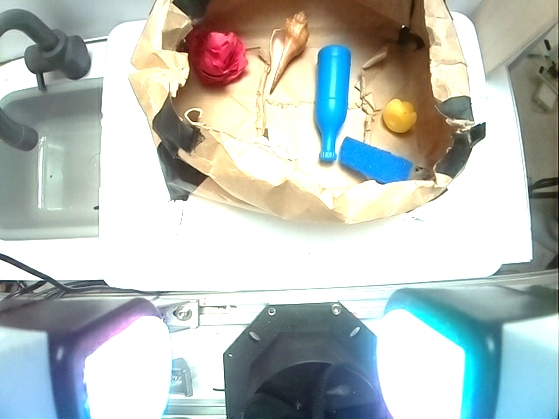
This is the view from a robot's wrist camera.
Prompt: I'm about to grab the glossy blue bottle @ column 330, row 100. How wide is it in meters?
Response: 0.033 meters

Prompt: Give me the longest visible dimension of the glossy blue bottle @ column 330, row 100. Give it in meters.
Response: 0.117 meters

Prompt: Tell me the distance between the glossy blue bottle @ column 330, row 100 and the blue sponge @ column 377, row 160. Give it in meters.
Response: 0.078 meters

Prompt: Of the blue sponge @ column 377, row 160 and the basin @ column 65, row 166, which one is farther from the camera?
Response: the basin

